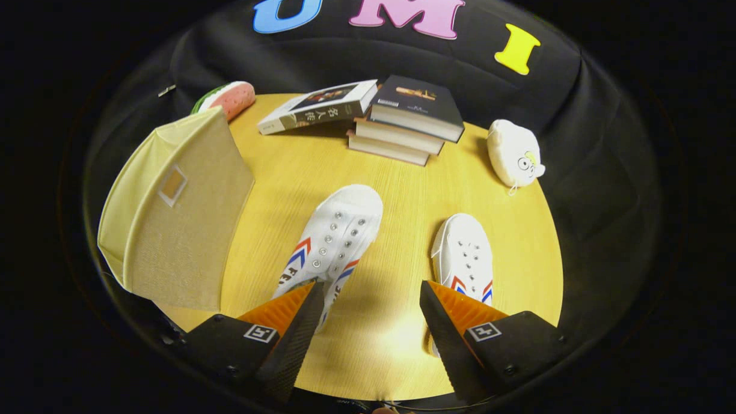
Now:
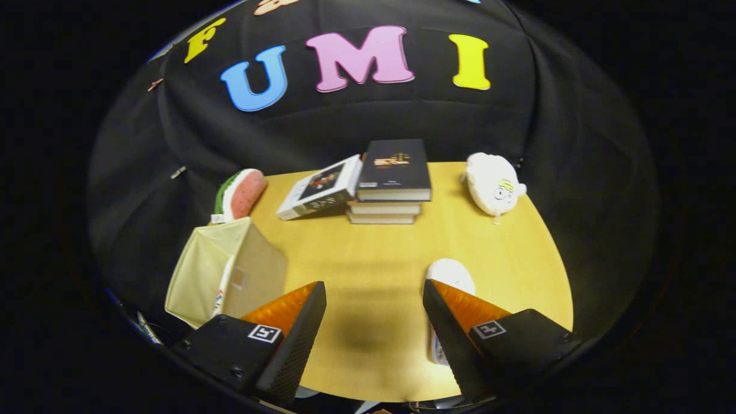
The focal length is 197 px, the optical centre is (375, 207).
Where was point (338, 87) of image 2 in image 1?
[372, 24]
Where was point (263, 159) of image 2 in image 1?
[262, 80]
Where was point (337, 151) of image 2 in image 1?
[346, 82]
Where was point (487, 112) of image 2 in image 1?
[516, 93]
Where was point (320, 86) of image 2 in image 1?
[353, 20]
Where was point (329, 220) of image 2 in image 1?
[320, 140]
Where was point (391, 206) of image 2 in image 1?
[406, 136]
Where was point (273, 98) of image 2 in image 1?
[296, 24]
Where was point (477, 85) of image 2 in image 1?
[516, 67]
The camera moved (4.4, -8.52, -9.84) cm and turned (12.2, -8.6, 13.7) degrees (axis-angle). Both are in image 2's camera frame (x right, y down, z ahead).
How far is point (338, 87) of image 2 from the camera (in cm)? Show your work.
Same point in image 1: (372, 24)
Lens distortion: too large to triangulate
Depth by eye ≈ 58.2 cm
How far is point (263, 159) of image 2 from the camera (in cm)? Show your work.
Same point in image 1: (262, 80)
Lens distortion: too large to triangulate
Depth by eye ≈ 78.5 cm
